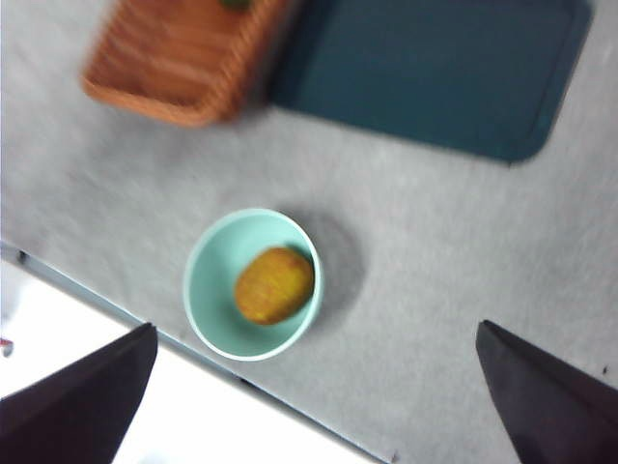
**Question:** Should a planner that only sees the right half of the picture be able to grasp the brown wicker basket @ x=184, y=58?
**Answer:** no

**Question:** If this photo were printed and then turned round through a full circle, which side would the brown wicker basket @ x=184, y=58 be on, left or right?
**Answer:** left

